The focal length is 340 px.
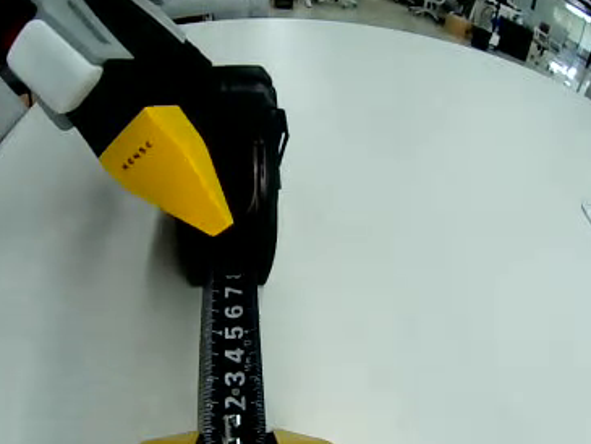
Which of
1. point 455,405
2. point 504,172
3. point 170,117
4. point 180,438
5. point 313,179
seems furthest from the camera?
point 504,172

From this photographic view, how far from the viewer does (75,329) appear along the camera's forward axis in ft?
0.44

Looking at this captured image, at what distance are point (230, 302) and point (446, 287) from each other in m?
0.11

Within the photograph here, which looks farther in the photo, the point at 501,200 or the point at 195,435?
the point at 501,200

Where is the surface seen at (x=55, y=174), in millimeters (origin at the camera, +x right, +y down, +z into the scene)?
(-176, -42, 212)

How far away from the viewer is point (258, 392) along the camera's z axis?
11.1 centimetres

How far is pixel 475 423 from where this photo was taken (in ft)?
0.40

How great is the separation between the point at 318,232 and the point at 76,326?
0.440ft

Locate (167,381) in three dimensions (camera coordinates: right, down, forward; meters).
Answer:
(-0.051, 0.066, 0.124)

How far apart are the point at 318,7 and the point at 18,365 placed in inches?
169.22

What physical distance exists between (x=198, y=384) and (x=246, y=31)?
473 mm

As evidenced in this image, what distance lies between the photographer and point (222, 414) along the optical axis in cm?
10.3

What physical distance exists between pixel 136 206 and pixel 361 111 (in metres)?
0.20

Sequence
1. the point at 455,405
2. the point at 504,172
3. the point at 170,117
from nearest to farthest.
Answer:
1. the point at 170,117
2. the point at 455,405
3. the point at 504,172

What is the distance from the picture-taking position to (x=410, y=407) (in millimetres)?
126

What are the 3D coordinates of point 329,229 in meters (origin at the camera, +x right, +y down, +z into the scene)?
(0.019, 0.004, 0.190)

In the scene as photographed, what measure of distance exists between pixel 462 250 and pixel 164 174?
0.17 metres

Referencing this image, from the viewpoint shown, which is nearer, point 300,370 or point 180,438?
point 180,438

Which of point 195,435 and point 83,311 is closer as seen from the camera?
point 195,435

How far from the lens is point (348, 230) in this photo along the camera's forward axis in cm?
19.0

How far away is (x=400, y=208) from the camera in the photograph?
0.21 metres

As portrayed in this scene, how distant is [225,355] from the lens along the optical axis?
117mm

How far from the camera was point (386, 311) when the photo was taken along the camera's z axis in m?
0.16
